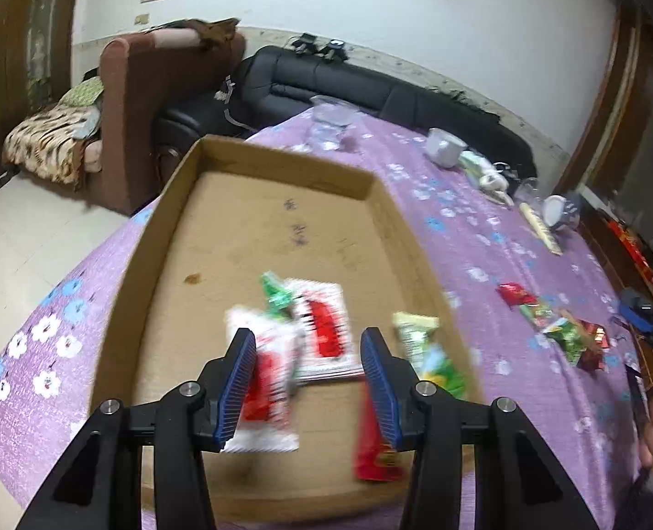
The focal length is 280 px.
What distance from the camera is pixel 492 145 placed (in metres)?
1.345

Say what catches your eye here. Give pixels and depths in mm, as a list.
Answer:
- brown armchair [147,98]: 885 mm
- cardboard box [147,254]: 151 mm
- black sofa [366,93]: 1301 mm
- purple tablecloth [481,217]: 411 mm

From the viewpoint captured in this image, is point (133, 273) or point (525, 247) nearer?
point (133, 273)

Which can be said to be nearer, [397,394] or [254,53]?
[397,394]

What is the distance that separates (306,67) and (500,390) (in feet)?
5.308

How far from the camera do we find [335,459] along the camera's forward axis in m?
0.126

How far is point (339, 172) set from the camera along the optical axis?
30.2 cm

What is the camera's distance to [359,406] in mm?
152

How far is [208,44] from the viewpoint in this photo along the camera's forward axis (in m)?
0.992

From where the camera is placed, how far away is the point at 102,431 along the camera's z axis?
0.049m

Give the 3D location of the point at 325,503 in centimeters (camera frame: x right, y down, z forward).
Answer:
(0.2, 12.2, 10.6)

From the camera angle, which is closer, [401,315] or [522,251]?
[401,315]

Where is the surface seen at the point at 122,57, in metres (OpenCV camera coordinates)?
(-0.766, -0.801, 0.641)

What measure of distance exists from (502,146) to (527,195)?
1071mm

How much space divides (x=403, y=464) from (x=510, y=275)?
29.8 centimetres

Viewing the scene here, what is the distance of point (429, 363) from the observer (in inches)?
6.08

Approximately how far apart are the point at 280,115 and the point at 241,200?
4.190ft

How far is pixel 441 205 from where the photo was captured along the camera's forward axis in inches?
15.37
